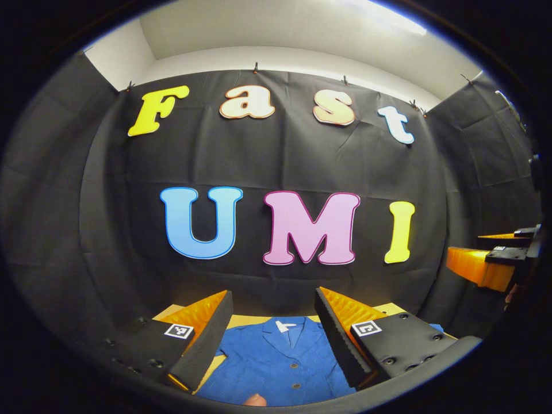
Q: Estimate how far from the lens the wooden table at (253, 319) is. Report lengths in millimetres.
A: Roughly 627 mm.
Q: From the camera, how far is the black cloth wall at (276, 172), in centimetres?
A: The depth is 65.5 cm.
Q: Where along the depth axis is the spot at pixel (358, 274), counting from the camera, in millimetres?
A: About 657 mm.
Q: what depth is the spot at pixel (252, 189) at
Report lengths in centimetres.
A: I'd say 65.3 cm.
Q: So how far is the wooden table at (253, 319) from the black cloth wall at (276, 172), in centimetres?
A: Roughly 68.1 cm in a straight line.
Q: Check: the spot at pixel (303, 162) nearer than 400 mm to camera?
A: no
